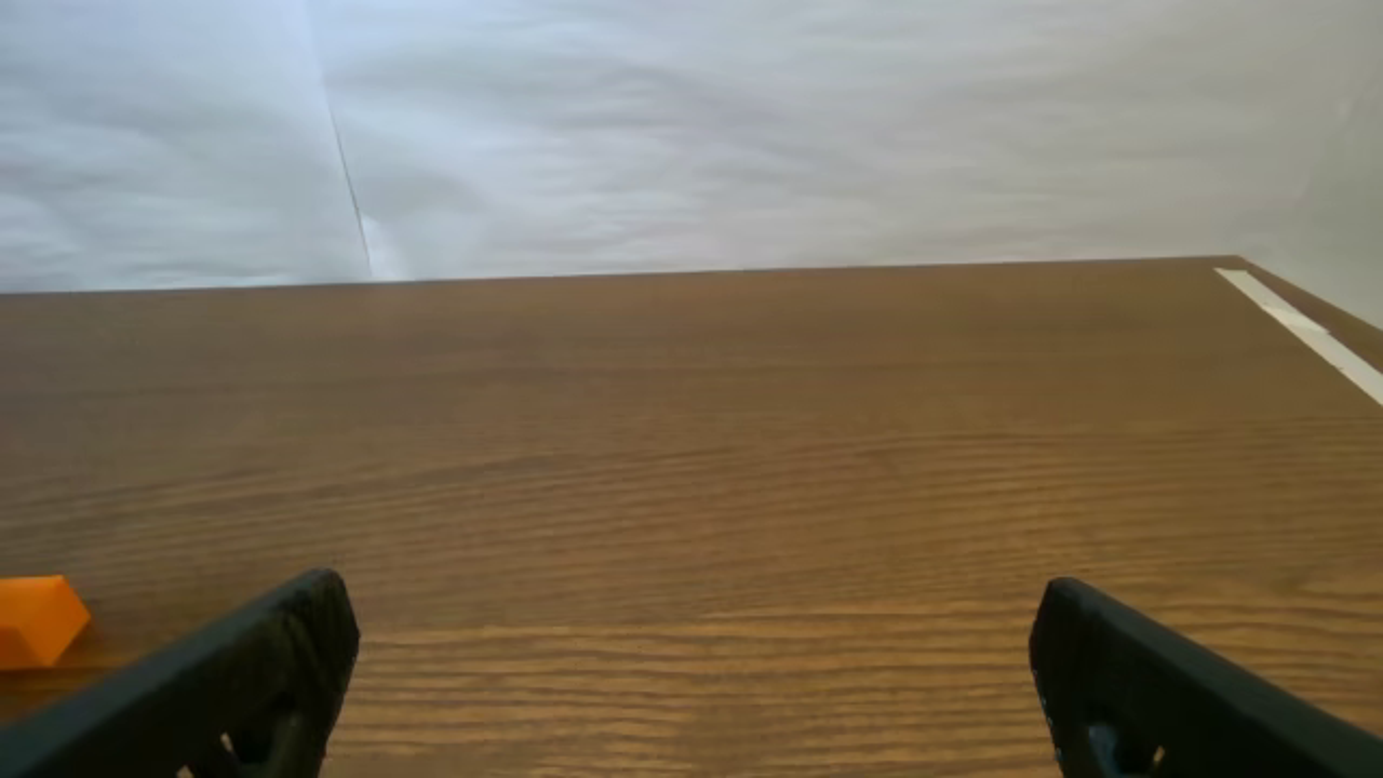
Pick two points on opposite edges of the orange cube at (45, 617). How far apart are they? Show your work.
True size: about 3.8 cm
Edges: (45, 575), (45, 668)
Size in the image = 668 - 575 = 93 px
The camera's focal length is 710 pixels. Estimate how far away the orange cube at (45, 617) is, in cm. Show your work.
Depth = focal length * true size / size in the image = 710 * 3.8 / 93 = 29.0 cm
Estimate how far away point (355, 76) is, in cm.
52.6
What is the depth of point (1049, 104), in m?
0.559
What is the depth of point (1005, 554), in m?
0.339
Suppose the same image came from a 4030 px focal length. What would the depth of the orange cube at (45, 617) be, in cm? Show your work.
Depth = focal length * true size / size in the image = 4030 * 3.8 / 93 = 164.7 cm
